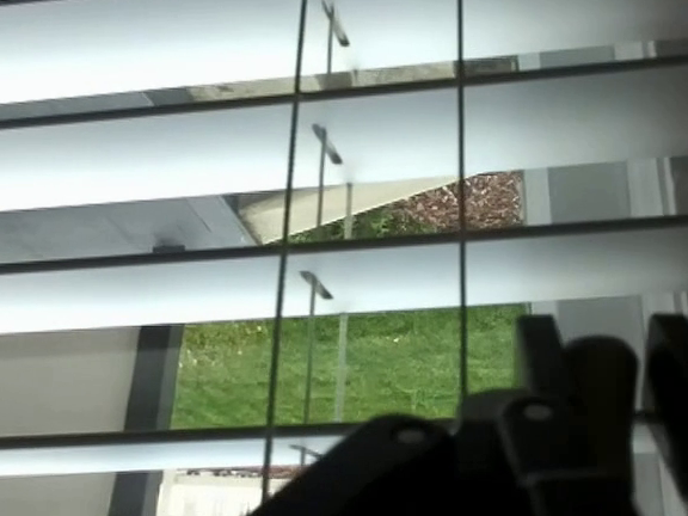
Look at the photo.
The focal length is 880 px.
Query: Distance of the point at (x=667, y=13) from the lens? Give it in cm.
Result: 23.6 centimeters
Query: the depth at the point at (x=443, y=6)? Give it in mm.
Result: 241 millimeters
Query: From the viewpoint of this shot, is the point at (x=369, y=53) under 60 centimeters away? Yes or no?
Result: yes
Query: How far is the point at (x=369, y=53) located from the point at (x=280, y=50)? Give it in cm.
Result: 2.6 centimeters
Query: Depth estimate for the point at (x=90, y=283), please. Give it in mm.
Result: 214 millimeters
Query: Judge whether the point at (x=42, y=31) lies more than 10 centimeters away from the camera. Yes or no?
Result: yes
